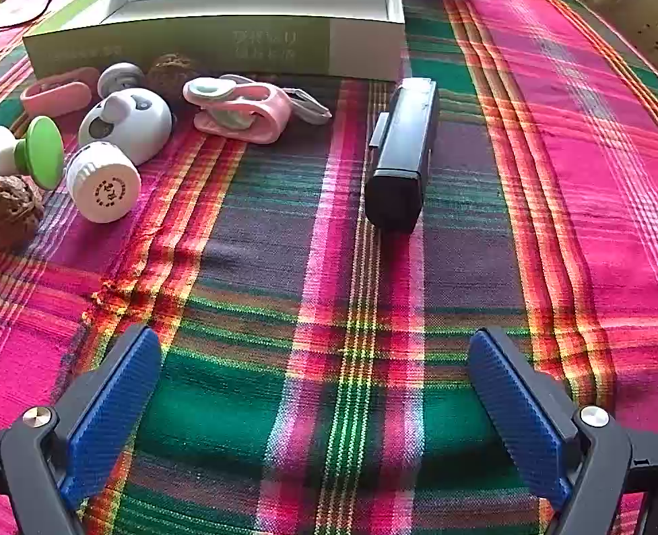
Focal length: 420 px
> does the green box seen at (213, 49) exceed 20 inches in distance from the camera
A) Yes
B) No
B
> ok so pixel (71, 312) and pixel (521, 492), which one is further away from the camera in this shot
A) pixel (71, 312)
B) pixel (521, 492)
A
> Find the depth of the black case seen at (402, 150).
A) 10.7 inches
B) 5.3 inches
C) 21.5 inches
B
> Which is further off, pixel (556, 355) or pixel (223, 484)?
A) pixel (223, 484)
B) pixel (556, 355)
B
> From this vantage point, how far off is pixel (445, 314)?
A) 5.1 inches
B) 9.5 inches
A
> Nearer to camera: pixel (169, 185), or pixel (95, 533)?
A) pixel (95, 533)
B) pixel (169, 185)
A
